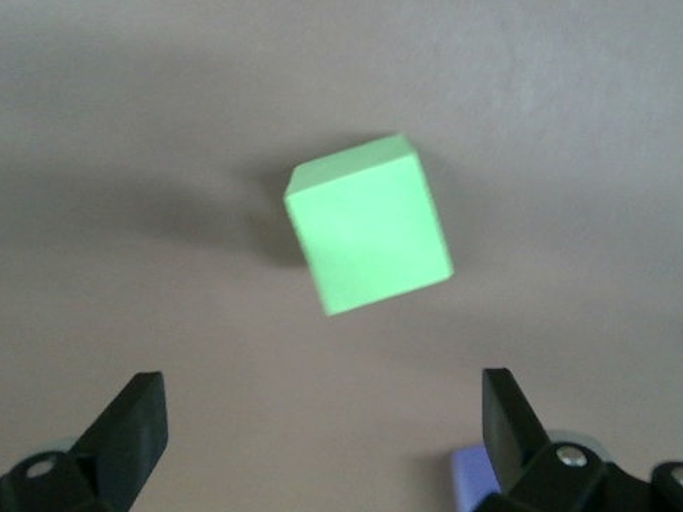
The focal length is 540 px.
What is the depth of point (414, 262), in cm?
23.5
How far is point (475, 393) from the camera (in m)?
0.32
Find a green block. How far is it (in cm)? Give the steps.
Pixel: (367, 225)
Endpoints: (301, 246), (433, 202)
Size in pixels = √((433 - 301)² + (246 - 202)²) = 139 px
Physical size ≈ 5.9 cm
Depth = focal length · physical size / size in pixels = 540 · 5.9 / 139 = 22.9 cm
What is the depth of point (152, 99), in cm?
27.1
